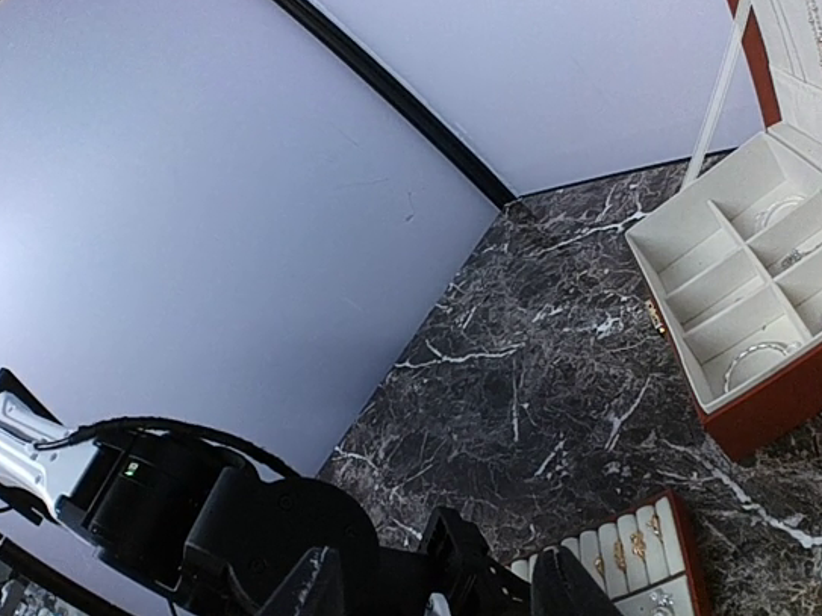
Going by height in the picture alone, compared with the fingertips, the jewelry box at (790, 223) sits higher.
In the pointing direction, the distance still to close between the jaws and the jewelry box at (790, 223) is 0.273 meters.
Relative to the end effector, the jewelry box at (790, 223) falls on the right.
